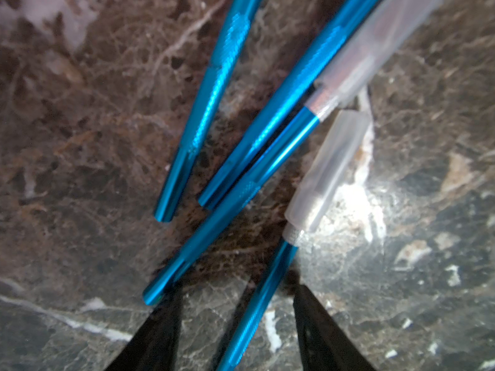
Quick one: lateral offset from the jaws to the spot at (256, 307)? Use a full sentence.
Answer: The left/right gap between the gripper fingers and the spot at (256, 307) measures 0.8 cm right.
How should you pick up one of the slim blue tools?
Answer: Grip it gently across its shaft
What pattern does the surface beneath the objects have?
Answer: Marbled, with pale veins
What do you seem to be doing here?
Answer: Picking up a slim blue tool
